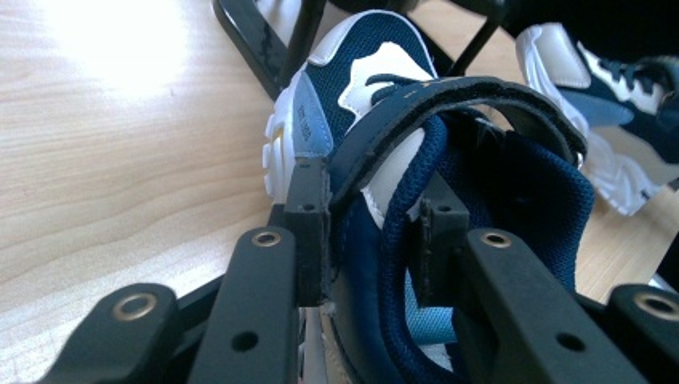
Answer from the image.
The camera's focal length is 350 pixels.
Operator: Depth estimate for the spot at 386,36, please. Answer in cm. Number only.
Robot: 17.0
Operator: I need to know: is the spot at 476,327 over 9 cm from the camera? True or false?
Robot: False.
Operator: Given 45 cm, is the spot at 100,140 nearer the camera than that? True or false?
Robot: True.
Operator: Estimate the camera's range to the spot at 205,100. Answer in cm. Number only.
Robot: 25.2
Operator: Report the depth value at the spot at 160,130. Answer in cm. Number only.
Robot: 22.1
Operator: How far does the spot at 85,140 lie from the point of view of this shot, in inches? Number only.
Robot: 7.8
